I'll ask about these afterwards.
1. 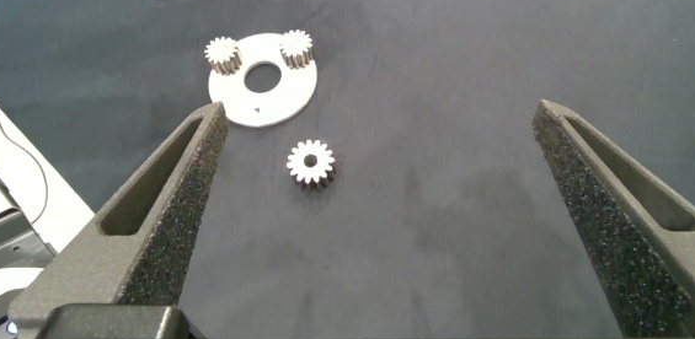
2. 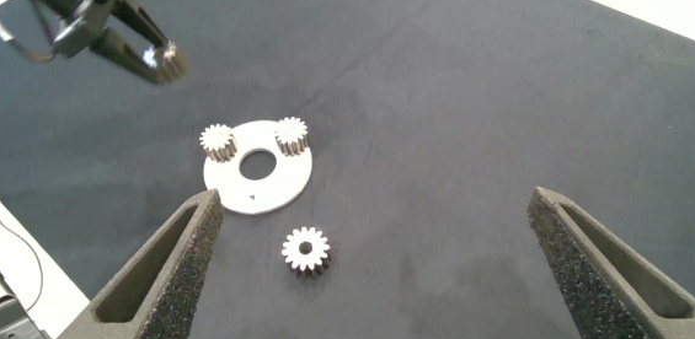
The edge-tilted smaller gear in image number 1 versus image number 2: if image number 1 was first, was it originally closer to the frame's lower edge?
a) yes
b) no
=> b)
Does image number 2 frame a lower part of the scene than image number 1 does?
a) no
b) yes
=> a)
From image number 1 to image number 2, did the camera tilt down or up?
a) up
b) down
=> a)
